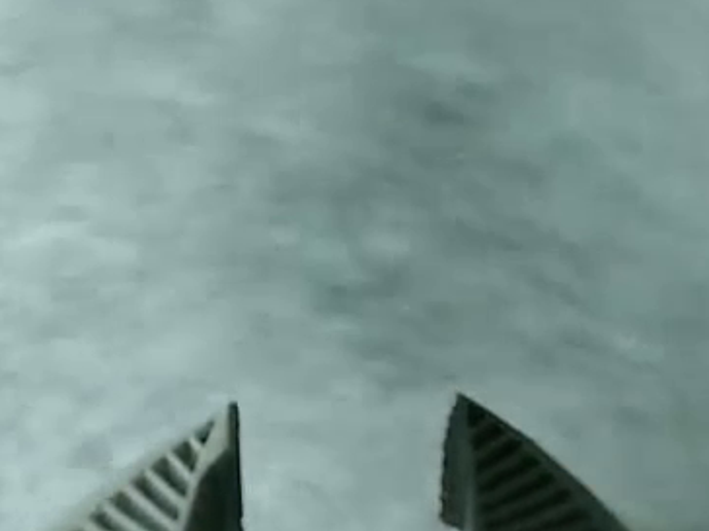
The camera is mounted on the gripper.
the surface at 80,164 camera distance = 16.5 centimeters.
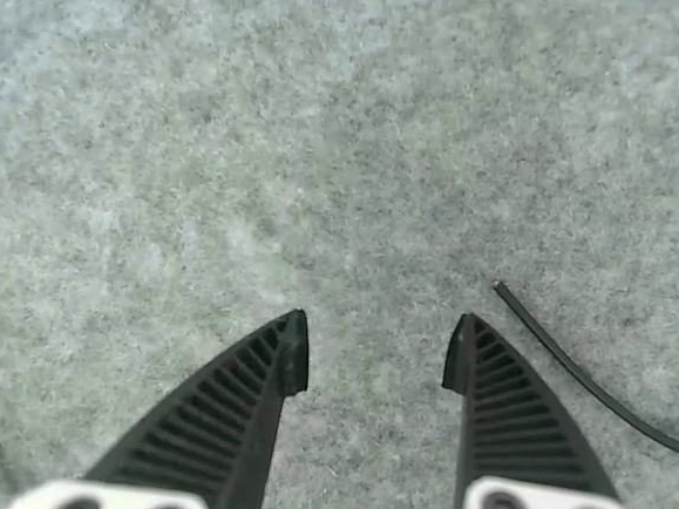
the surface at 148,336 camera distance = 17.9 centimeters.
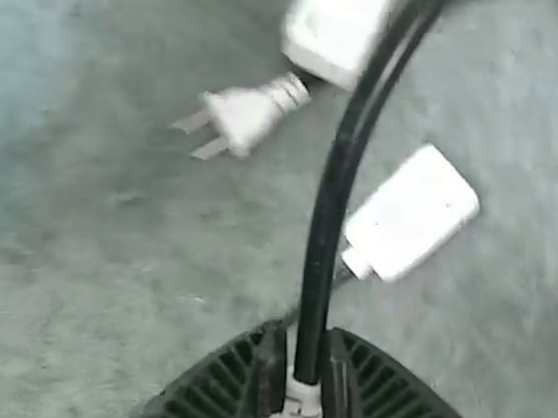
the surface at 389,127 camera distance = 25.3 centimeters.
